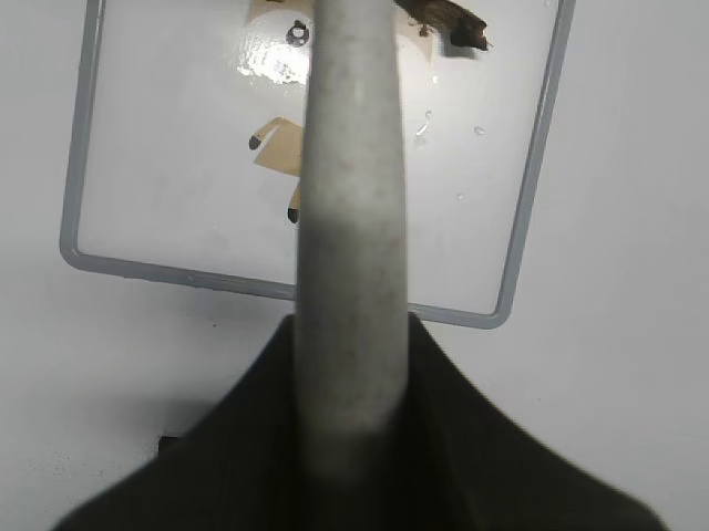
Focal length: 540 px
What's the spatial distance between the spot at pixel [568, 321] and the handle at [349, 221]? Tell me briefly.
Looks like 23.9 centimeters.
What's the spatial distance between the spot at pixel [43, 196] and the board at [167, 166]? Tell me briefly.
Looks like 6.1 centimeters.
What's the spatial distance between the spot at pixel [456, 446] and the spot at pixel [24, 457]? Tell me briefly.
Looks like 28.9 centimeters.
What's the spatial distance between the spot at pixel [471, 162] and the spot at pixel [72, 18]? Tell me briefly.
Looks like 20.0 centimeters.
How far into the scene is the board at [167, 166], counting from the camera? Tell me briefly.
26.2 centimeters or so.
